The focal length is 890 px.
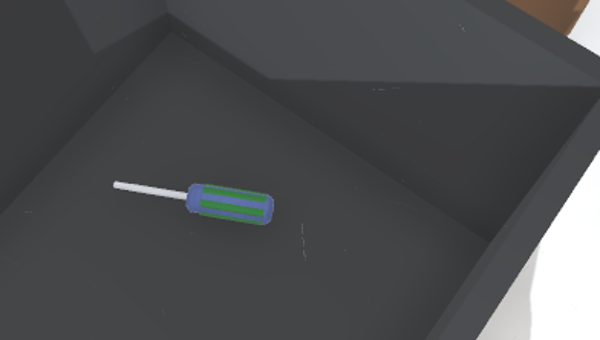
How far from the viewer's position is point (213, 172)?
61.3cm

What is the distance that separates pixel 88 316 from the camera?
0.569 m

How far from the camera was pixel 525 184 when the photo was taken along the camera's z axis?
1.685ft

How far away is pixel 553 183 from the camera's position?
383 mm

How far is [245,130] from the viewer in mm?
627

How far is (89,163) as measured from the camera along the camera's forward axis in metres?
0.611

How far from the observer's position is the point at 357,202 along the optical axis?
0.609m

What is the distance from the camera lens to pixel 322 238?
0.598 m
